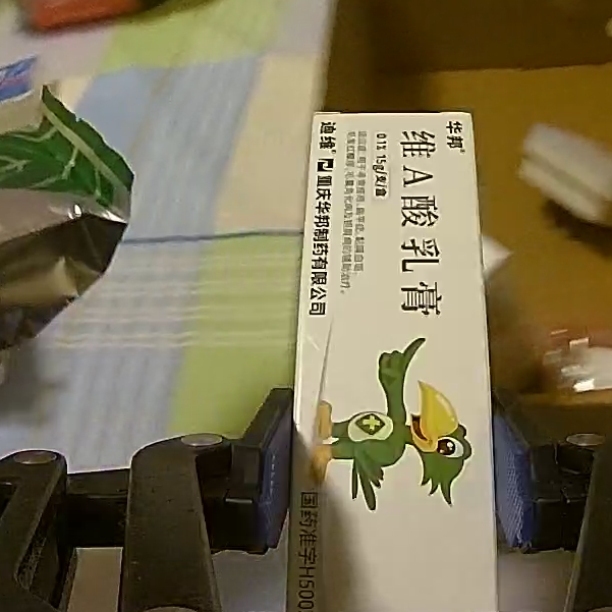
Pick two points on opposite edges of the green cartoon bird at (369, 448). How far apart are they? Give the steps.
Physical span ≈ 2.6 cm
Opposite edges: (313, 475), (453, 411)
Span in the image = √((453 - 313)² + (475 - 411)²) = 154 px
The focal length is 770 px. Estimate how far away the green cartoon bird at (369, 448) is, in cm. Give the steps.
Depth = focal length · physical span / span in the image = 770 · 2.6 / 154 = 13.0 cm
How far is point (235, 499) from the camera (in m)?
0.09
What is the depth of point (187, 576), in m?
0.07
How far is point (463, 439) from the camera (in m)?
0.12
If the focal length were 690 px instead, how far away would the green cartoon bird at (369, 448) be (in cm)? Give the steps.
Depth = focal length · physical span / span in the image = 690 · 2.6 / 154 = 11.6 cm
